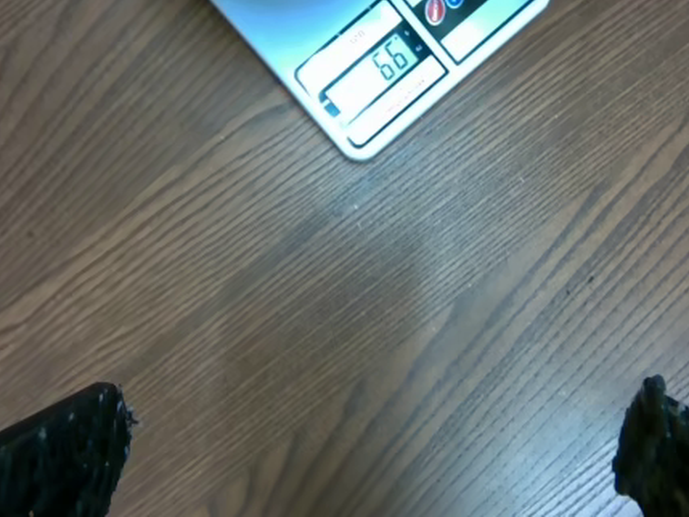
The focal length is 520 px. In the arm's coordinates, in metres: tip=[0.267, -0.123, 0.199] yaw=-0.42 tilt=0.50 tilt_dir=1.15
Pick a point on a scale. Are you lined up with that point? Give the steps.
Scale: at (371, 34)
Where the gripper would land: (379, 304)
Gap right in the picture ≈ -0.006 m
Gap up in the picture ≈ 0.149 m
Picture right, in the arm's axes = (cos(yaw), sin(yaw)) = (cos(-0.42), sin(-0.42)) = (0.913, -0.408)
Picture up, in the arm's axes = (-sin(yaw), cos(yaw)) = (0.408, 0.913)
Move = gap right · picture right + gap up · picture up = -0.006 · (0.913, -0.408) + 0.149 · (0.408, 0.913) = (0.055, 0.138) m
Target = tip + move = (0.267, -0.123) + (0.055, 0.138) = (0.322, 0.015) m
Distance to move = √(0.055² + 0.138²) = 0.149 m
Lined up (within 0.02 m)? 0.149 ≥ 0.02, so no
